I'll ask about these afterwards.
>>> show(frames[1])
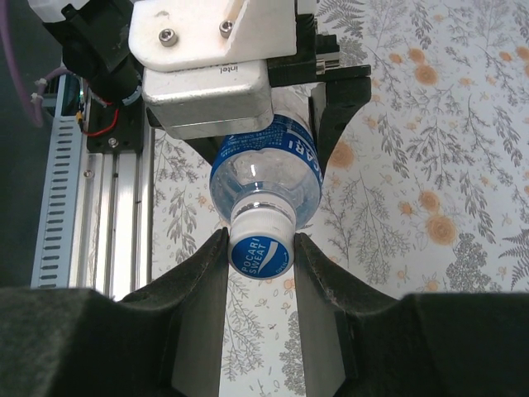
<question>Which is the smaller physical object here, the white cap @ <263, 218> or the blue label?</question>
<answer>The blue label.</answer>
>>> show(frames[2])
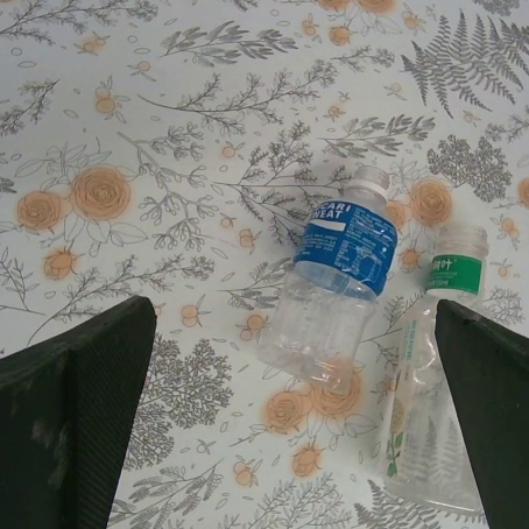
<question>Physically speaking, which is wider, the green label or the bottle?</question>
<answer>The bottle.</answer>
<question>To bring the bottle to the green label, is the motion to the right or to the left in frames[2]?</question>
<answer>Right.</answer>
